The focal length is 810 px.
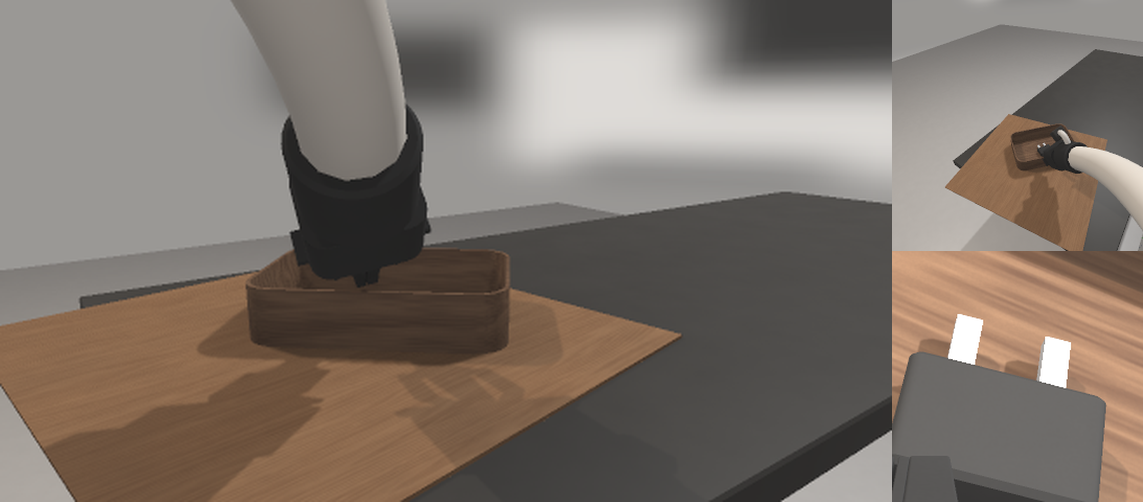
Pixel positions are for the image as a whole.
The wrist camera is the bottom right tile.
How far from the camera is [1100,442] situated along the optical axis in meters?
0.179

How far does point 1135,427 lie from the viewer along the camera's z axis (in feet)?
0.666

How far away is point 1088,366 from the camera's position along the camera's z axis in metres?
0.209

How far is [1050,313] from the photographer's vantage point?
21.6 cm

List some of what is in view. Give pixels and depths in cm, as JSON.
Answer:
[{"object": "plug", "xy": [1005, 432], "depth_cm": 17.4}]

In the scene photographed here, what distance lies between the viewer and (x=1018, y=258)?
0.733 feet

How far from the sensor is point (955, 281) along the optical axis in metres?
0.214

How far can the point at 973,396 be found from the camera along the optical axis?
0.176 meters

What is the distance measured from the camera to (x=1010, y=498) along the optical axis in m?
0.170
